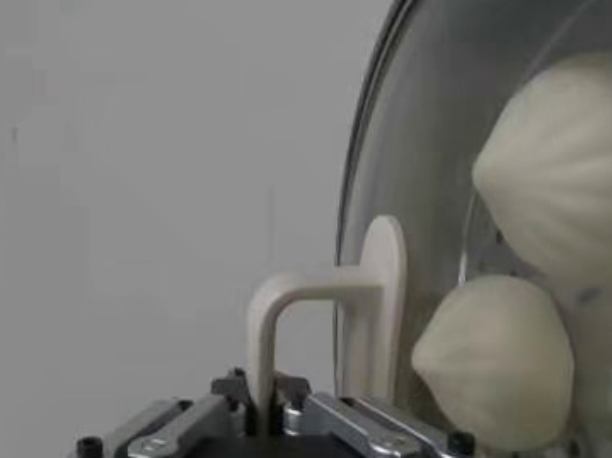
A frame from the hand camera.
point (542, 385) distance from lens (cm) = 23.1
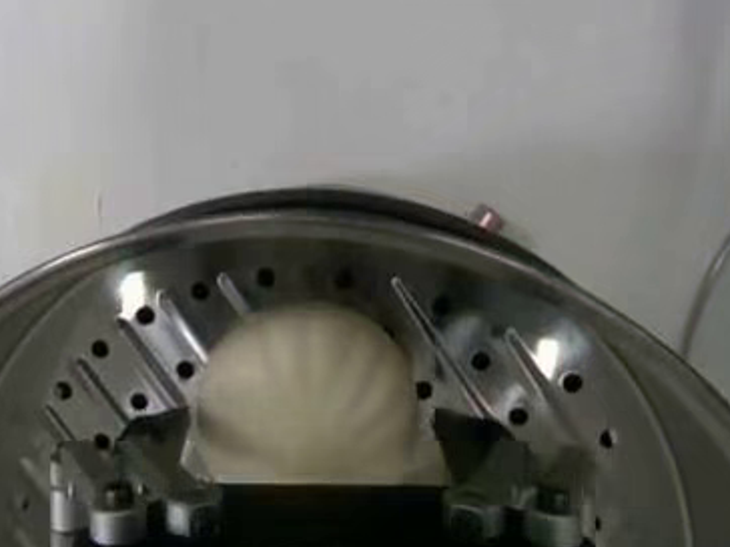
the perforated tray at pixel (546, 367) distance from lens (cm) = 23.9
